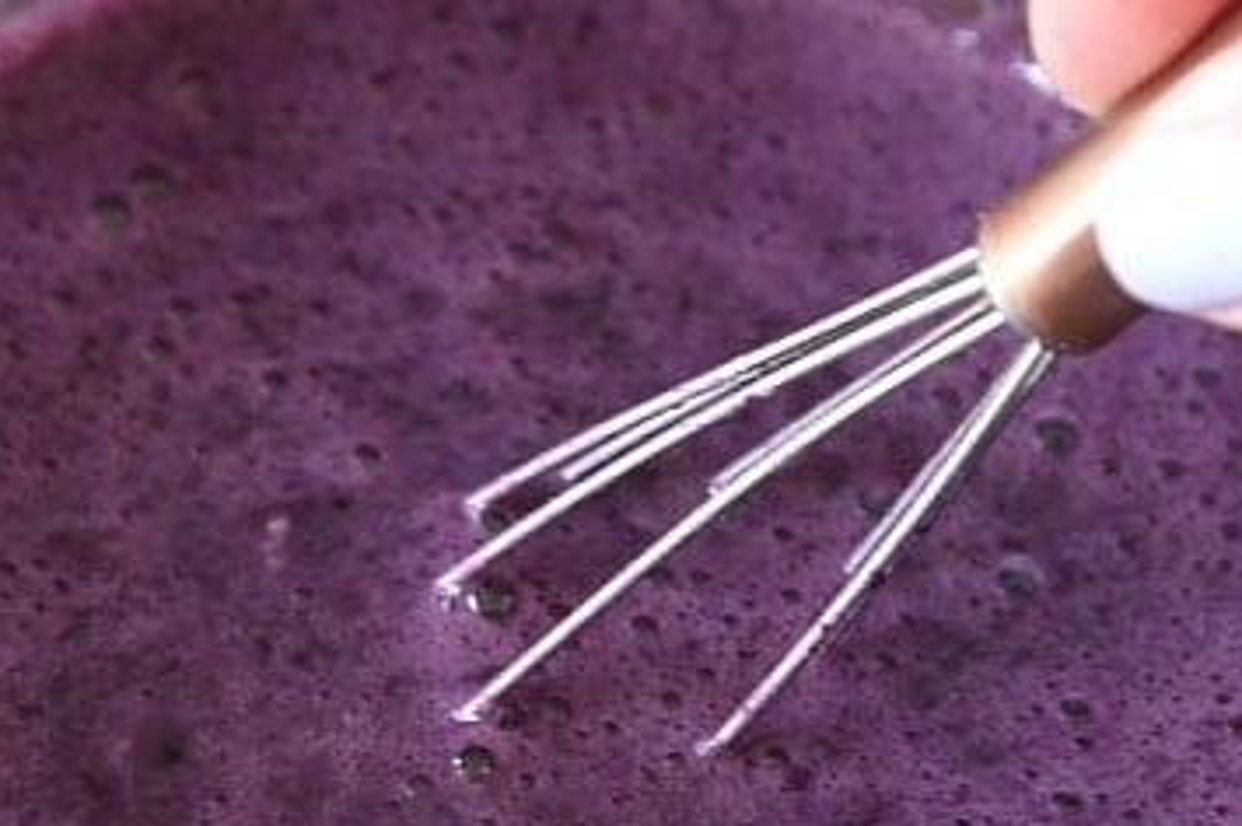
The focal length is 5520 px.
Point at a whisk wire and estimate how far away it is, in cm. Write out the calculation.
Pixel: (764, 456)
Endpoints: (463, 708), (1002, 316)
Apparent size = √((1002 - 463)² + (708 - 316)²) = 666 px
Real size ≈ 5.7 cm
Distance from the camera = focal length · real size / apparent size = 5520 · 5.7 / 666 = 47.2 cm
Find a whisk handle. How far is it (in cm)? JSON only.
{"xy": [1068, 187], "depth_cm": 41.8}
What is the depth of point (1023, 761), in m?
0.463
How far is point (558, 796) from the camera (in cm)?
45.4
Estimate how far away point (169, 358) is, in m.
0.493
